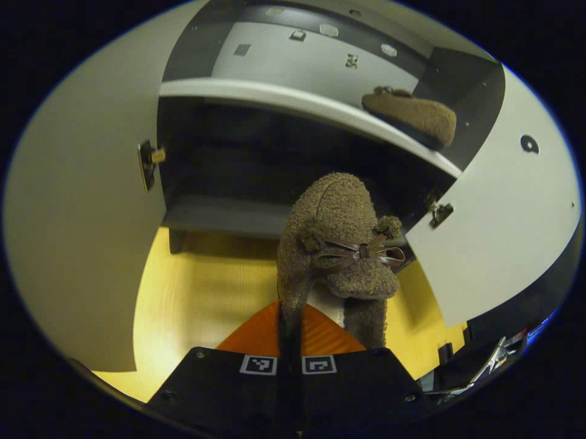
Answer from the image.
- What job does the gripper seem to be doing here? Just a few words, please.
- Putting slippers away in a cabinet, or taking them out
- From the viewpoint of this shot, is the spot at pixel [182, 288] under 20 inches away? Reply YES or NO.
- YES
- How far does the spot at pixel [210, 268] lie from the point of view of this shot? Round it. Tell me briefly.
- The camera is 13 inches from the spot at pixel [210, 268].
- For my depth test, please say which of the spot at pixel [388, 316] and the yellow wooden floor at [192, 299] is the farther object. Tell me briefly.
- It's the spot at pixel [388, 316].
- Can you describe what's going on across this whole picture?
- A wide, fisheye view shows a gripper with orange fingers and black-and-white markers at a fuzzy brown slipper with a bow, in front of an open cabinet with pale doors and a dark interior. A similar slipper sits on the white shelf above, and a yellowish wood surface shows below.
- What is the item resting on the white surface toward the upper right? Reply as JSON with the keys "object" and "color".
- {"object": "fuzzy slipper", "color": "brown"}
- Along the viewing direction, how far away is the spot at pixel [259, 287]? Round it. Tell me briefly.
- Close to 13 inches.
